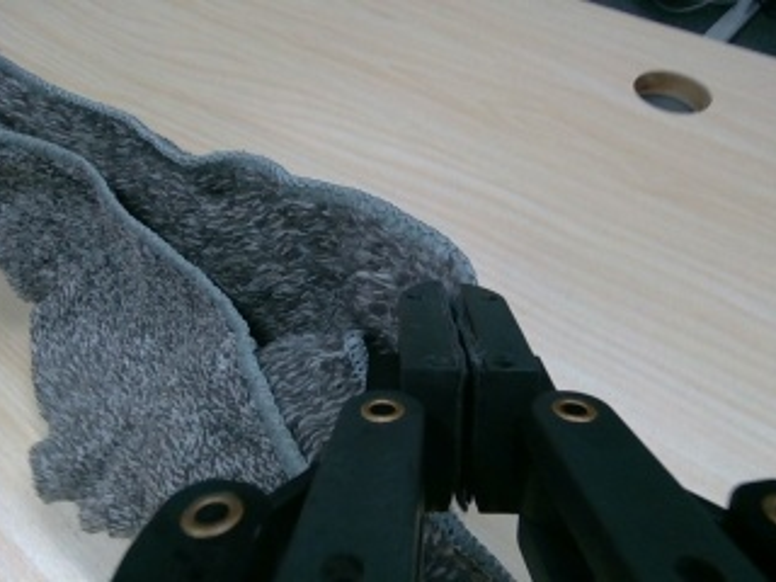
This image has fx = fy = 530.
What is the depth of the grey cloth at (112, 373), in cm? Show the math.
True size ≈ 13.0 cm
Edges: (65, 497), (197, 156)
Size in the image = √((197 − 65)² + (497 − 156)²) = 366 px
Distance from the camera = focal length × true size ÷ size in the image = 530 × 13.0 ÷ 366 = 18.8 cm
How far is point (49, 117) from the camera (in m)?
0.20
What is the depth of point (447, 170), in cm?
30.3
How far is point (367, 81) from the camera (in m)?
0.36
